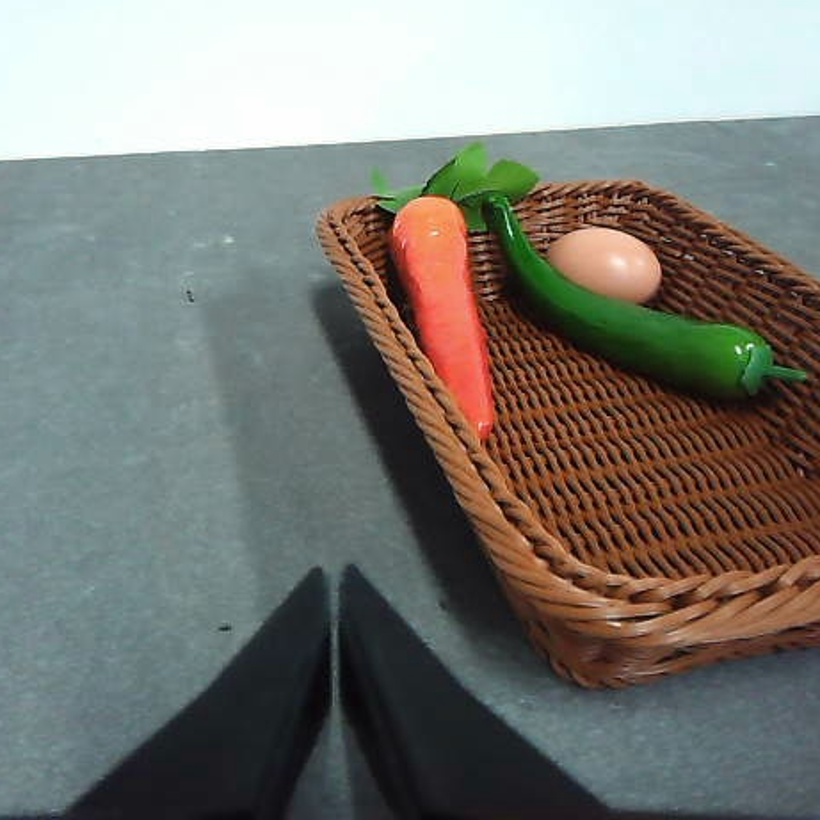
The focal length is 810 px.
How far is the carrot at pixel (447, 306) from me, looking through this camera?
Approx. 35.9cm

Along whichever side is longest, how long is the egg at pixel (605, 262)?
Approx. 5.6cm

Please determine how far apart the green pepper at pixel (625, 331) and the egg at pixel (605, 262) are.
Approx. 5.1cm

